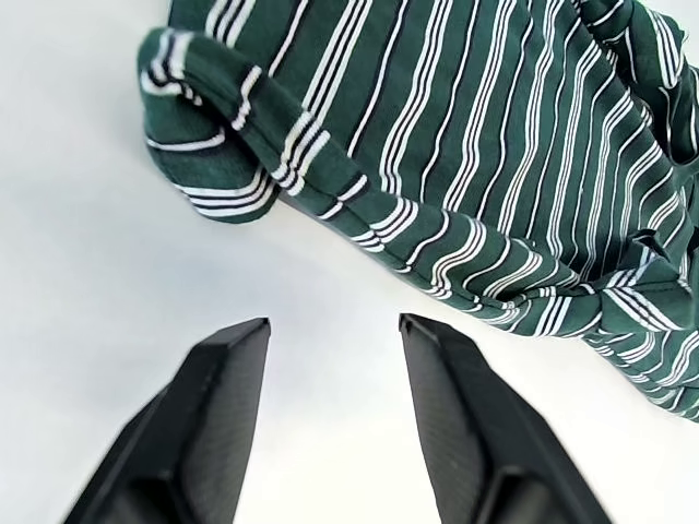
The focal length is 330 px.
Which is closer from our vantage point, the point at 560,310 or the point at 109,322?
the point at 109,322

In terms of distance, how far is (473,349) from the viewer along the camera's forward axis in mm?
72

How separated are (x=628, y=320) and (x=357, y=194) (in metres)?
0.187

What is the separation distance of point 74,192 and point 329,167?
86mm

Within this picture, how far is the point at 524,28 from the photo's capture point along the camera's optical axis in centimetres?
20.7

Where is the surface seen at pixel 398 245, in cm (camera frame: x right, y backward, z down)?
(2.2, -14.7, -1.7)

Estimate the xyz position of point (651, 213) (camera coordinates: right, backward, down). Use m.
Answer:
(0.254, -0.276, -0.059)

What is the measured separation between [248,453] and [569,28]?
0.321m

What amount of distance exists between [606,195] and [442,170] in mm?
165

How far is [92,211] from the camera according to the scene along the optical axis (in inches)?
4.45

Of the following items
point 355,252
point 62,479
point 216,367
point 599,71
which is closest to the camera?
point 216,367

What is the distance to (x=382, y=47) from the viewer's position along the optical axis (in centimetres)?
15.6

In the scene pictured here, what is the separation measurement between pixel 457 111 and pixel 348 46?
0.227 feet

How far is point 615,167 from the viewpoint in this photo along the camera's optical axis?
0.851 feet

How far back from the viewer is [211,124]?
106 millimetres

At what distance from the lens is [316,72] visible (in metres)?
0.141

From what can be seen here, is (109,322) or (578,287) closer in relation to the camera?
(109,322)

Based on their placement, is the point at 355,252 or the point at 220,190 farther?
the point at 355,252

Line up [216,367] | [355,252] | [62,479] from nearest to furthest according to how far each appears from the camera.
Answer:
[216,367] < [62,479] < [355,252]

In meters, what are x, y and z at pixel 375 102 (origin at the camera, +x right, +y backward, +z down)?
(0.013, -0.157, -0.086)

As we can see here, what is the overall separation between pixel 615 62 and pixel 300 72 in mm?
256

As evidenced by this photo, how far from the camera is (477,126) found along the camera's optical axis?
0.189 meters

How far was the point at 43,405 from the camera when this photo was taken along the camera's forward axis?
106 mm
